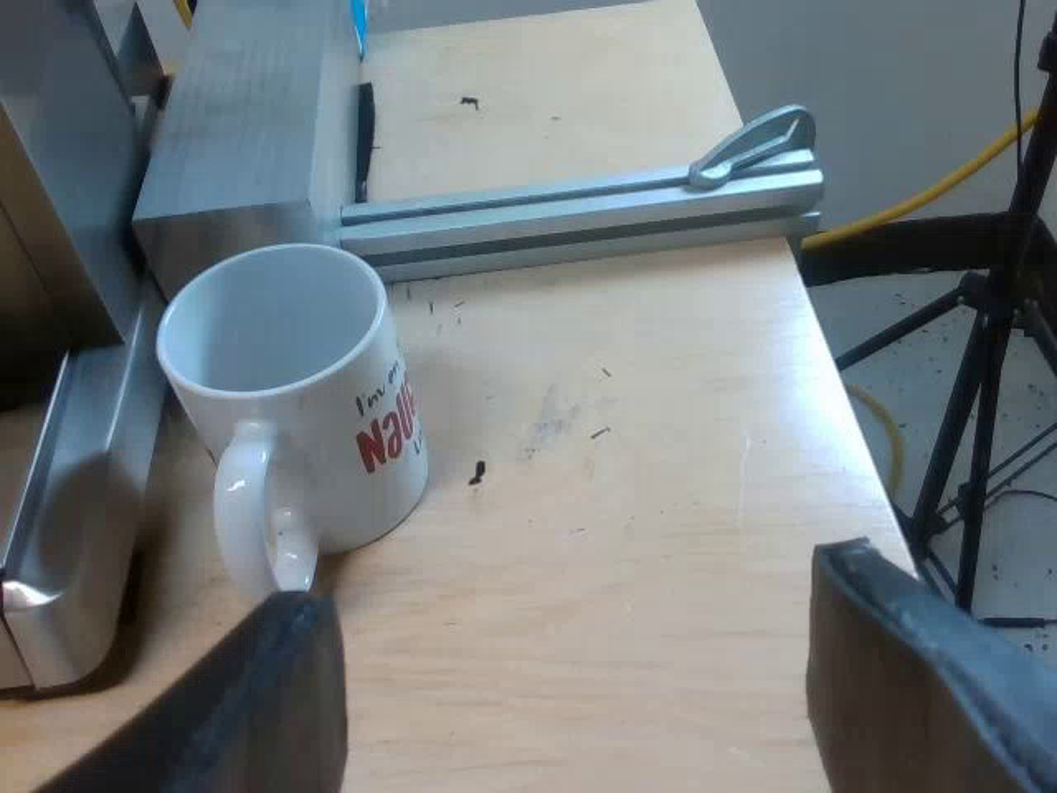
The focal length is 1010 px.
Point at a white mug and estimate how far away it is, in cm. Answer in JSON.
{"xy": [281, 359], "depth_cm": 41.4}
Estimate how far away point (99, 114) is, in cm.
43.4
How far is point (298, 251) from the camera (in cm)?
38.5
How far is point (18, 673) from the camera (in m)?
0.351
